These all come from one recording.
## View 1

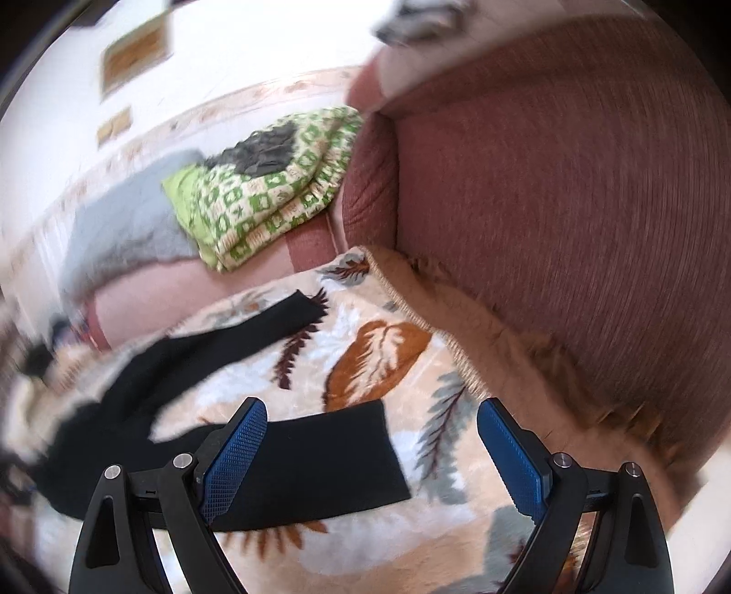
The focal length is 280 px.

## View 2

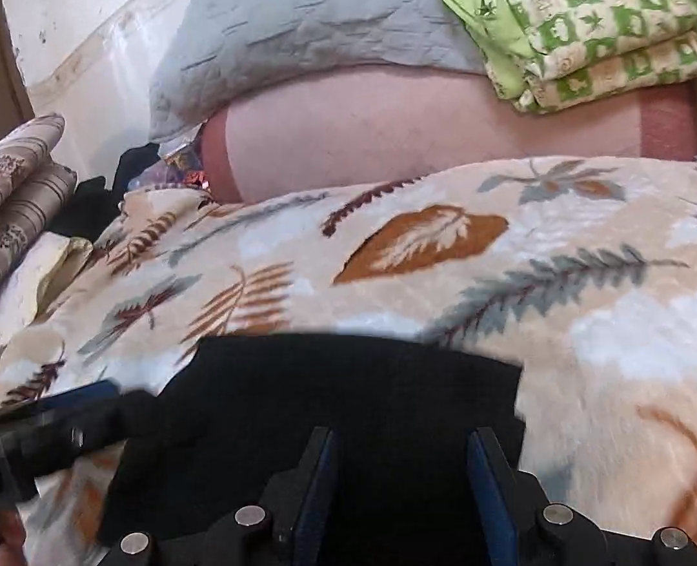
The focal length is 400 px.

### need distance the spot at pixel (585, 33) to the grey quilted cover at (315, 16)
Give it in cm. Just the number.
34.9

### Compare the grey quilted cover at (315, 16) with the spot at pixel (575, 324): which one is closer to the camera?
spot at pixel (575, 324)

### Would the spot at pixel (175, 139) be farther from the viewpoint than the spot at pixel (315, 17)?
Yep.

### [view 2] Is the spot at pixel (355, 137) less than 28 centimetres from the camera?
Nope.

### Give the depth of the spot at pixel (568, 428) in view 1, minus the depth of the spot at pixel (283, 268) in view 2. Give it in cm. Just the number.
-19.5

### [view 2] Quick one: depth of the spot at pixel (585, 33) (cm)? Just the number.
30.6

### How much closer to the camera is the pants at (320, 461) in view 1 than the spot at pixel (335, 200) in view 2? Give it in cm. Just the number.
28.3

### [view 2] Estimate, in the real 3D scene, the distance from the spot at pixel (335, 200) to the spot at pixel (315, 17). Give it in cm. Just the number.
27.7

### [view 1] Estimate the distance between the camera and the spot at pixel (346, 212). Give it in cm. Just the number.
62.0

